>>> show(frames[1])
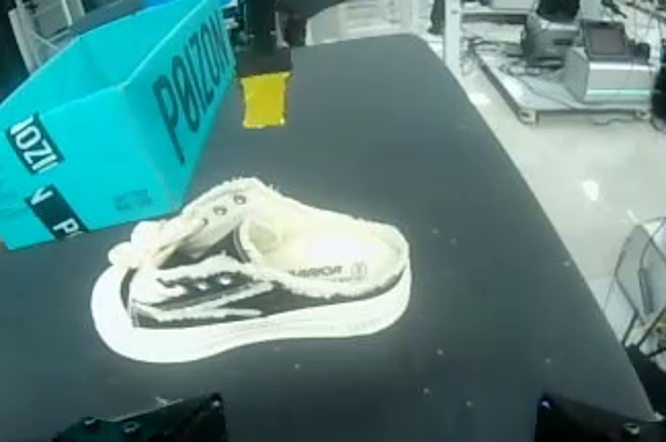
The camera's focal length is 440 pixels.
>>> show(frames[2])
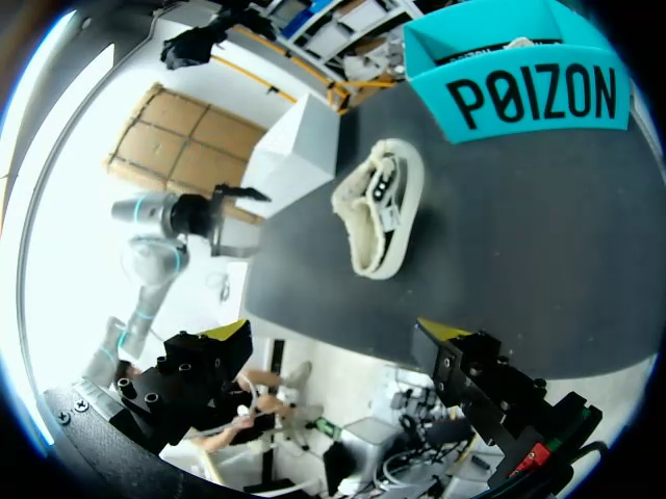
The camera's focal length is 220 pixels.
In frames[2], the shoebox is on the right.
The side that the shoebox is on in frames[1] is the left.
